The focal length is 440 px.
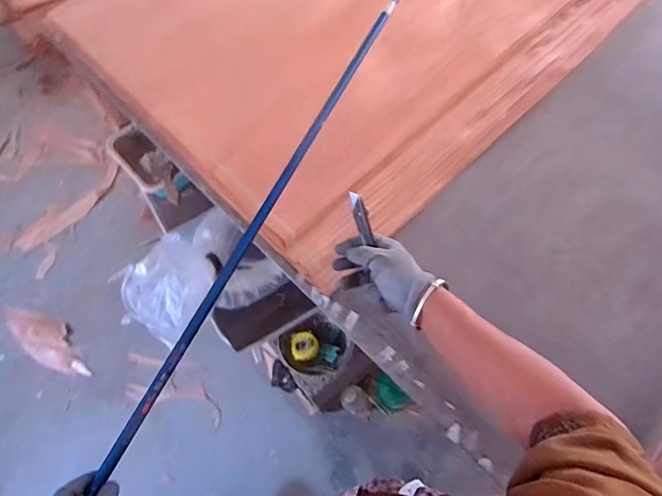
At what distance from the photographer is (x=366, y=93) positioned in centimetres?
78.7

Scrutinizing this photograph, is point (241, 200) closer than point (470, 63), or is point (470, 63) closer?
point (241, 200)

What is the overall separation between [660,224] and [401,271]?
0.48 m

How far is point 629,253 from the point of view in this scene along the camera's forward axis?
0.65m

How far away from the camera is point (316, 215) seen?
2.250 ft

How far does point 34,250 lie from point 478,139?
1.61 metres

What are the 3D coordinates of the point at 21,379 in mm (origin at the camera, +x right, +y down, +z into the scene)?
(-990, 424, 1438)

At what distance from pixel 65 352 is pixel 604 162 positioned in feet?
5.30

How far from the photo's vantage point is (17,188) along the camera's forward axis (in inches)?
70.40

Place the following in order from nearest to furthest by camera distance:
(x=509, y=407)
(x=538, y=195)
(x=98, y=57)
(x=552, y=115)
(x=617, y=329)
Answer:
1. (x=509, y=407)
2. (x=617, y=329)
3. (x=538, y=195)
4. (x=552, y=115)
5. (x=98, y=57)

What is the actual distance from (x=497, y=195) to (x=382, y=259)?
294 millimetres

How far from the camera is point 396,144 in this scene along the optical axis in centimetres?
74.1

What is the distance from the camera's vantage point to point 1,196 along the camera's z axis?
178.2cm

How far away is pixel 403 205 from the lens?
70.0 centimetres

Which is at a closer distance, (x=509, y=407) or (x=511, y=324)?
(x=509, y=407)

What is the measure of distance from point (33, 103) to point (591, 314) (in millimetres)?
2296

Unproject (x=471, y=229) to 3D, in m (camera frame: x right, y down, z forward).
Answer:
(0.222, -0.029, 0.677)

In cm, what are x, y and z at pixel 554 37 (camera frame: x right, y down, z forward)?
(43.2, -40.7, 82.4)

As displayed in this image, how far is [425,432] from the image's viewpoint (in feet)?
4.17

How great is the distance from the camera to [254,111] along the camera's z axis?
32.60 inches

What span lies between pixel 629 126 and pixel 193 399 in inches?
52.30

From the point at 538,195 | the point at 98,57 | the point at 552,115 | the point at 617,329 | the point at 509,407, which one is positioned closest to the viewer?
the point at 509,407

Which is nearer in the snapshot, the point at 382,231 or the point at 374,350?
the point at 374,350
